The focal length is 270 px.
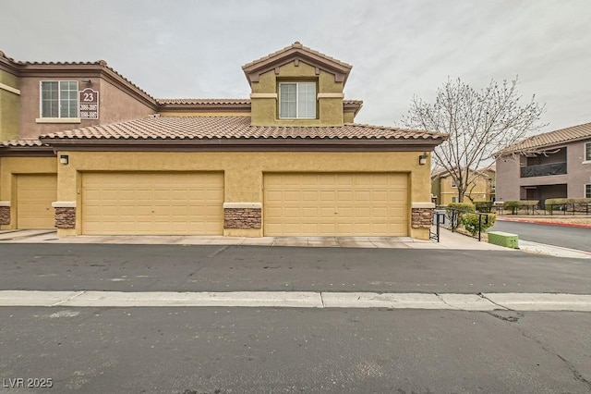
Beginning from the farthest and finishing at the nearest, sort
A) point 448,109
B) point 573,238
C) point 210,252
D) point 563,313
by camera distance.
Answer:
point 448,109 → point 573,238 → point 210,252 → point 563,313

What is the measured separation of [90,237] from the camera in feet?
35.4

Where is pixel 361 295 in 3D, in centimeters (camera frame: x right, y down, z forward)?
(127, 190, 525)

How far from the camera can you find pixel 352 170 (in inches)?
432

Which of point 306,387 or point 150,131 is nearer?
point 306,387

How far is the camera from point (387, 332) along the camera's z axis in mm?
3904

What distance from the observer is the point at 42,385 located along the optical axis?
9.20 ft

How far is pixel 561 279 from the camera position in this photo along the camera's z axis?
6328mm

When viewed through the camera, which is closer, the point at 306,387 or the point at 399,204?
the point at 306,387

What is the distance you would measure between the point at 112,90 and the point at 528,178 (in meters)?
41.4

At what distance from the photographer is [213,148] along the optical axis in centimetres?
1100

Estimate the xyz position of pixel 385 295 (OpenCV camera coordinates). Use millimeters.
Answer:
(1750, 1912, 5285)

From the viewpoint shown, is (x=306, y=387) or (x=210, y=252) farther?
(x=210, y=252)

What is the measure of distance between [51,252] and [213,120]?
972 centimetres

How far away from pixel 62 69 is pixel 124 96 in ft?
9.15

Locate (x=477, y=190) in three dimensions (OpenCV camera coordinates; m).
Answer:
(30.90, -1.02, 46.06)

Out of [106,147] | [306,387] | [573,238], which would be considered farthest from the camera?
[573,238]

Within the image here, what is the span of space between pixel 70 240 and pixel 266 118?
9.39 m

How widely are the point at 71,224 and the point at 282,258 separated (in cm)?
911

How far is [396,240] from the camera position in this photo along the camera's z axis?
34.4 ft

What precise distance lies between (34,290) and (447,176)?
4867 cm

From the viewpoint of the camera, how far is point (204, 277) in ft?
20.5

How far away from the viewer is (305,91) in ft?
44.4
